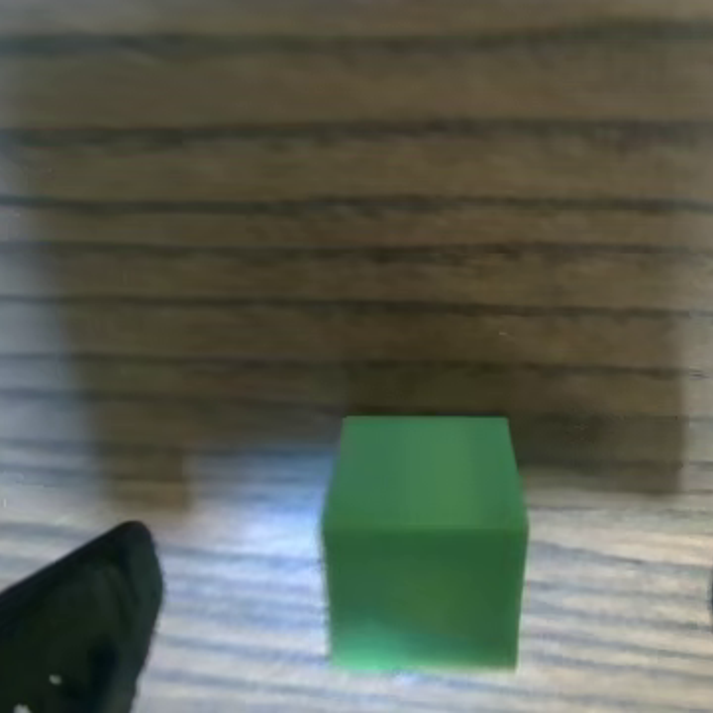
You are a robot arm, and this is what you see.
I'm wondering whether the green cube at 420,539 is less wide than 1 cm. Return a boolean.
False

Give me the depth of the green cube at 420,539. No need to be exact. Answer in a sentence.
The range from the camera to the green cube at 420,539 is 8 cm.

Please tell me how long the green cube at 420,539 is. No need to be exact. Answer in a sentence.
End to end, the green cube at 420,539 spans about 4 cm.

